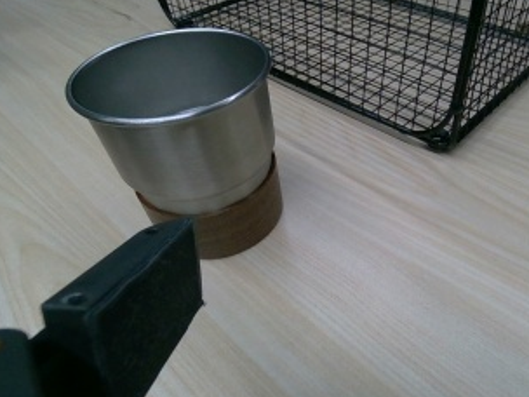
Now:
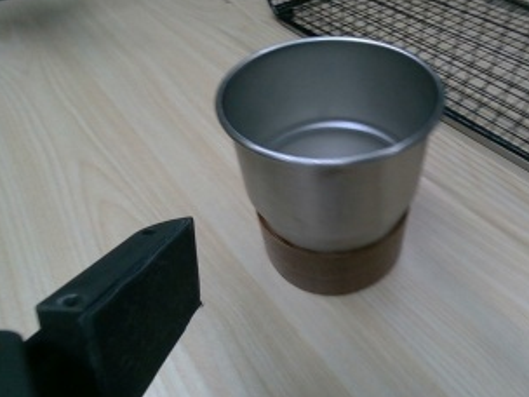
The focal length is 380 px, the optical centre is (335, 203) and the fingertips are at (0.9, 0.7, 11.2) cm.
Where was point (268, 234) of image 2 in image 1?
[148, 209]
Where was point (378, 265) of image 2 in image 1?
[252, 224]
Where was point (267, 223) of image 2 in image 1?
[144, 198]
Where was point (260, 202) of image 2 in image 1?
[131, 177]
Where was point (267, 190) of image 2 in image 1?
[133, 161]
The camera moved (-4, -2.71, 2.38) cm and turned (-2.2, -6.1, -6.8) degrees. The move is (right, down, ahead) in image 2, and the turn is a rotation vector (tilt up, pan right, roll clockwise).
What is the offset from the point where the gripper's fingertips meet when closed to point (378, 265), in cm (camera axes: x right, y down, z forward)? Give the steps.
Same point in image 1: (252, 224)
Lens distortion: small
With the camera's turn undone = (252, 224) rotated by (2.2, 6.1, 6.8) degrees = (293, 202)
Disparity in x = 293 - 378 = -85 px
Pixels from centre = 293 - 335 = -42 px
Depth = (focal length * move right - pixels from centre * move ahead) / disparity = (380 * (-4) - (-42) * 2.38) / (-85) = (-1520 - (-99.96)) / (-85) = -1420.04 / (-85) = 16.7 cm
Right of the camera = (x - centre x) * depth / focal length = (378 - 335) * 16.7 / 380 = 1.9 cm
Down from the camera = (y - centre y) * depth / focal length = (265 - 203) * 16.7 / 380 = 2.7 cm
From the fingertips = (right, down, depth) - fingertips = (1.9, 2.7, 16.7) - (0.9, 0.7, 11.2) = (1.0, 2.0, 5.5) cm
Would the fingertips close on that exact spot? no
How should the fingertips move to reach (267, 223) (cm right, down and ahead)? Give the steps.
Same point in image 1: (144, 198)
Lens distortion: small
With the camera's turn undone = (144, 198) rotated by (2.2, 6.1, 6.8) degrees = (194, 165)
Disparity in x = 194 - 267 = -73 px
Pixels from centre = 194 - 335 = -141 px
Depth = (focal length * move right - pixels from centre * move ahead) / disparity = (380 * (-4) - (-141) * 2.38) / (-73) = (-1520 - (-335.58)) / (-73) = -1184.42 / (-73) = 16.2 cm
Right of the camera = (x - centre x) * depth / focal length = (267 - 335) * 16.2 / 380 = -2.9 cm
Down from the camera = (y - centre y) * depth / focal length = (223 - 203) * 16.2 / 380 = 0.9 cm
From the fingertips = (right, down, depth) - fingertips = (-2.9, 0.9, 16.2) - (0.9, 0.7, 11.2) = (-3.8, 0.2, 5.0) cm
Would the fingertips close on that exact spot? no
